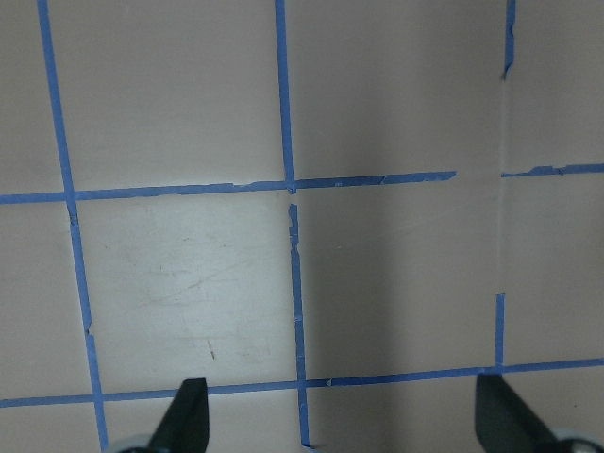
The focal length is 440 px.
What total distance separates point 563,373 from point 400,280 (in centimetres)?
24.4

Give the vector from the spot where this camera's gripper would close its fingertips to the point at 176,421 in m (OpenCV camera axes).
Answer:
(-0.047, -0.005, -0.042)

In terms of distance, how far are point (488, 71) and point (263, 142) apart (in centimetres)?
25.6

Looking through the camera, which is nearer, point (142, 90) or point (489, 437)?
point (489, 437)

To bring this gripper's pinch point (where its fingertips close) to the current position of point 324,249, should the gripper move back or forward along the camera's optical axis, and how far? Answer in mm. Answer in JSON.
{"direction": "forward", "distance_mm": 340}

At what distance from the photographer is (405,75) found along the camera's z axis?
18.57 inches

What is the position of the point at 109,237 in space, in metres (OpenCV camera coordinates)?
(-0.217, 0.010, 0.485)

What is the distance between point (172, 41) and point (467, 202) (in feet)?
1.200

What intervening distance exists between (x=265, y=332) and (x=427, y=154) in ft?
0.906

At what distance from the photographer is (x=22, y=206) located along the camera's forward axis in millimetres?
475

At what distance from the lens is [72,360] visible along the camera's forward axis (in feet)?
1.665

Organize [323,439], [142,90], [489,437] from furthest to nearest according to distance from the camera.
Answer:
[323,439] → [142,90] → [489,437]

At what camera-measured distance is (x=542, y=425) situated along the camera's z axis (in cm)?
11.2

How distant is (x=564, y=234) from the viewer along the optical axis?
51.2 cm

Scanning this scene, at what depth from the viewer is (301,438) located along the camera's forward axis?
21.22 inches

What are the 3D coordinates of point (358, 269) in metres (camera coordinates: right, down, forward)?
(0.062, 0.048, 0.506)

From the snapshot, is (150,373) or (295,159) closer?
(295,159)

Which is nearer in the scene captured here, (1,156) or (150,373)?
(1,156)

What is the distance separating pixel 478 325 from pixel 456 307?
3.7 centimetres

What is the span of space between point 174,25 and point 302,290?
315mm

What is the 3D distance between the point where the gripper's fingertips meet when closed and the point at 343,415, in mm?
416

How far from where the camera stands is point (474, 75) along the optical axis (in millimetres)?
475

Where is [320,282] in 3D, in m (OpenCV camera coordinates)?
(0.018, 0.063, 0.506)

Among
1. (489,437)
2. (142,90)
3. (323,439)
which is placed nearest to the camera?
(489,437)

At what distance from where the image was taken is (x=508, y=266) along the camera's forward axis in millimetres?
515

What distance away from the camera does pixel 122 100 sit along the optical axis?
18.17 inches

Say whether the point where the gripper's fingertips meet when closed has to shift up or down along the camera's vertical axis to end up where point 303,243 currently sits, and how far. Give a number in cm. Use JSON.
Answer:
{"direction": "up", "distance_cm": 4.0}
